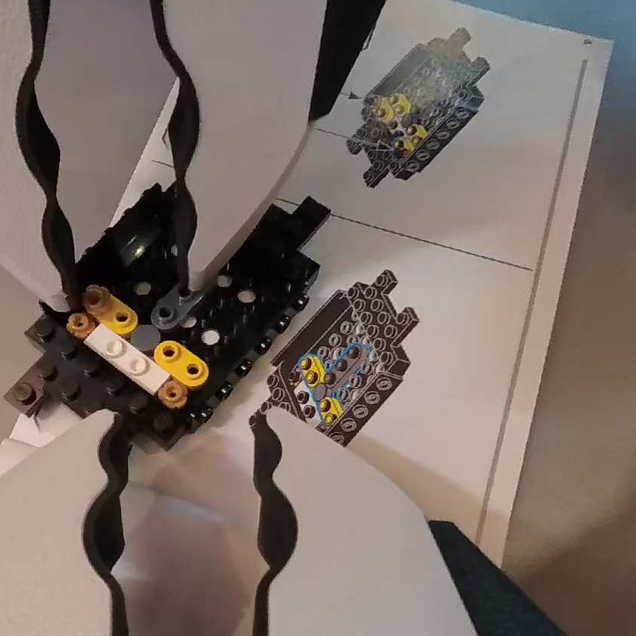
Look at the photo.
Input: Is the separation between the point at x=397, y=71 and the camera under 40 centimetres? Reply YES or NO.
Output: YES
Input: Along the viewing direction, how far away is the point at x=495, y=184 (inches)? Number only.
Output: 8.4
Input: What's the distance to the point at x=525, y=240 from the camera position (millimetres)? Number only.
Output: 204
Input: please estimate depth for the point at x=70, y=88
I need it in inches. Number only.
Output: 8.1
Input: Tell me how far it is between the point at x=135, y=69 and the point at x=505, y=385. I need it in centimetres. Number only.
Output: 15.1
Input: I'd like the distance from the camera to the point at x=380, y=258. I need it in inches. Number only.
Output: 7.5
